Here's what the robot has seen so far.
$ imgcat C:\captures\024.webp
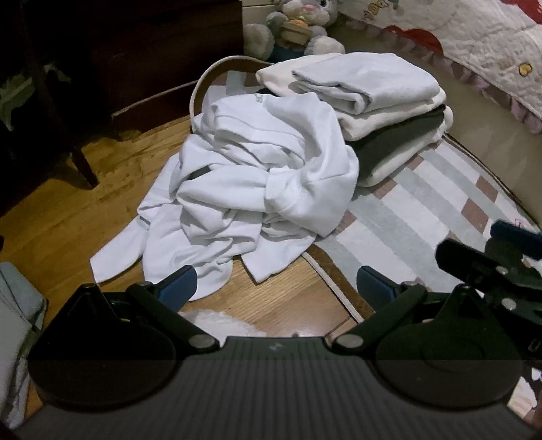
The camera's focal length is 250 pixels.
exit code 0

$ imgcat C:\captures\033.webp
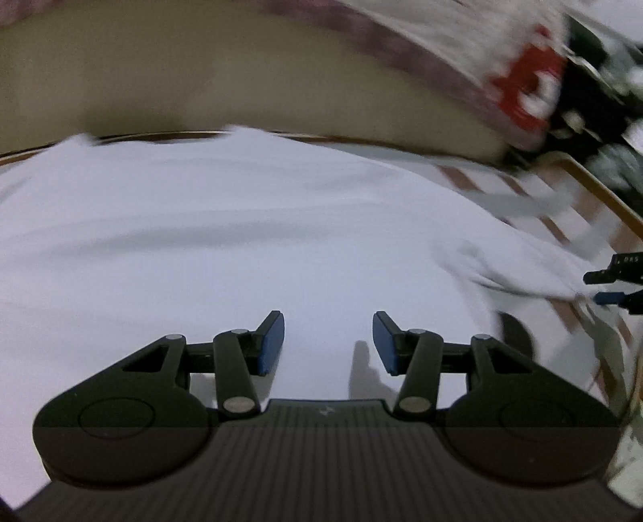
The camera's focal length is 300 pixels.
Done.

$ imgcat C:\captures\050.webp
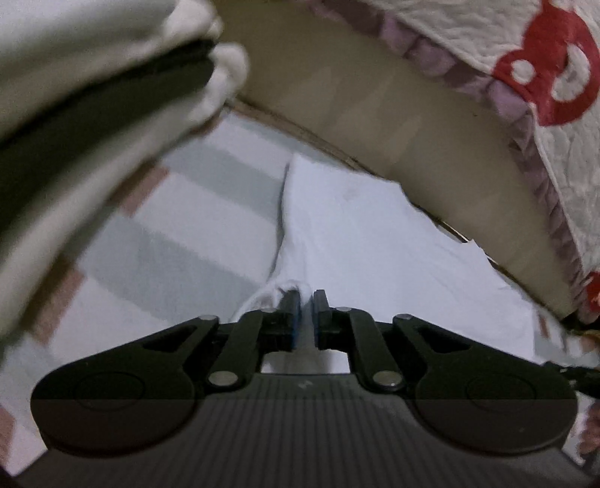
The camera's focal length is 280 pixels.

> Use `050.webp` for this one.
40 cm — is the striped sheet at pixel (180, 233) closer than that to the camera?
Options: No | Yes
Yes
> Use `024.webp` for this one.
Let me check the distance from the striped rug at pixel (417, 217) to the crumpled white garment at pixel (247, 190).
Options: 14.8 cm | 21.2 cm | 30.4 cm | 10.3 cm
30.4 cm
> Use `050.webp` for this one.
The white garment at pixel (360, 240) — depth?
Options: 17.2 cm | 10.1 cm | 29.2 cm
29.2 cm
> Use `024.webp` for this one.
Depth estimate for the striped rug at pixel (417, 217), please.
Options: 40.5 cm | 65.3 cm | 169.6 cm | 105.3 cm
40.5 cm
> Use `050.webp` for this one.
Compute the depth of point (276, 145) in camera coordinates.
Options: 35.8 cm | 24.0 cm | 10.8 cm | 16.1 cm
35.8 cm
